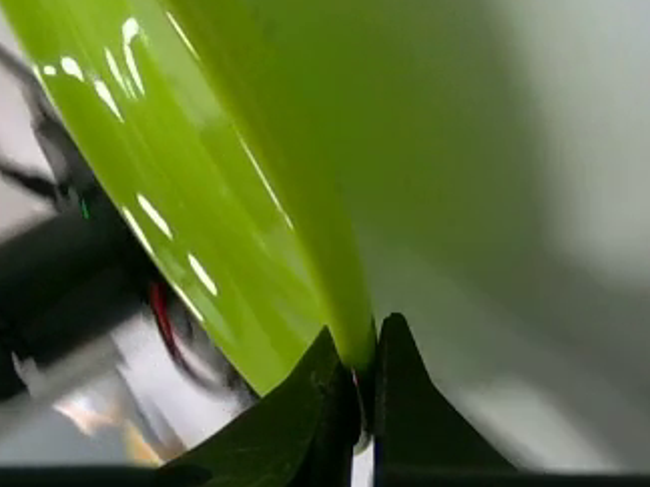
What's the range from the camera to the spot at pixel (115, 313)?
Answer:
roughly 34.6 cm
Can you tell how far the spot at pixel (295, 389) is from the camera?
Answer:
roughly 10.4 cm
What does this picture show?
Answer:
A close-up of a gripper's dark jaws at the rim of a glossy lime-green object that looks like a plate, with a pale surface on the right and blurry dark equipment on the left.
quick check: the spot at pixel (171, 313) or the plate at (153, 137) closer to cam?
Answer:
the plate at (153, 137)
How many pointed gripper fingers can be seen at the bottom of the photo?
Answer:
Two.
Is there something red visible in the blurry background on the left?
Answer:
Yes, a thin red strip.
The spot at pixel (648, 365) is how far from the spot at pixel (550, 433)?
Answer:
roughly 4.3 cm
